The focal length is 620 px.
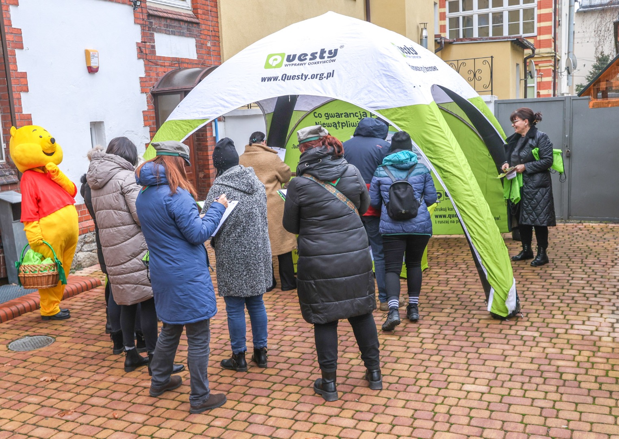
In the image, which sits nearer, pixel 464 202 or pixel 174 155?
pixel 174 155

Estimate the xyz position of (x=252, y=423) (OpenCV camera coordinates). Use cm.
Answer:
(-38, 135, 412)

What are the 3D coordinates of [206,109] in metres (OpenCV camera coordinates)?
(-1.19, -1.26, 7.18)

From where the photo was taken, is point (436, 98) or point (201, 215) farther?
point (436, 98)

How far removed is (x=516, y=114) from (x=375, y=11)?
42.3 feet

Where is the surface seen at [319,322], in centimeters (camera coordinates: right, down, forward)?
(7, 71, 427)

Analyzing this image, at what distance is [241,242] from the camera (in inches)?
187

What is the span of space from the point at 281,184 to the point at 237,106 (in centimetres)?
105

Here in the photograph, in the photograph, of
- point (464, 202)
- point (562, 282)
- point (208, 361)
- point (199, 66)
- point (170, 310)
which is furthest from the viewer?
point (199, 66)

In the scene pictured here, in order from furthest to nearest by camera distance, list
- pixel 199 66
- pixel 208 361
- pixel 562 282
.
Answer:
pixel 199 66
pixel 562 282
pixel 208 361

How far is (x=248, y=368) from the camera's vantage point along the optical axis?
5043 mm

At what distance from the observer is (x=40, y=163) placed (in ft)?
20.4

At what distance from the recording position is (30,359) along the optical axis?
17.9ft

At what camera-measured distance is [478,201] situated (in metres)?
5.90

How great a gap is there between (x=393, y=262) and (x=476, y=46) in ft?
57.6

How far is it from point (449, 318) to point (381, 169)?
1609 millimetres

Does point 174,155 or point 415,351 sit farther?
point 415,351

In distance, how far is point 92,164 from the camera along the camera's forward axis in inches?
198

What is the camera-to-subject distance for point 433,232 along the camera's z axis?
9.43 meters

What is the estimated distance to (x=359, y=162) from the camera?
6648 millimetres

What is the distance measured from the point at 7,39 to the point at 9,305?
3105mm

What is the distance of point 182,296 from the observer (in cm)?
411

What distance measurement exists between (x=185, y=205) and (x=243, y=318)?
1.28 meters
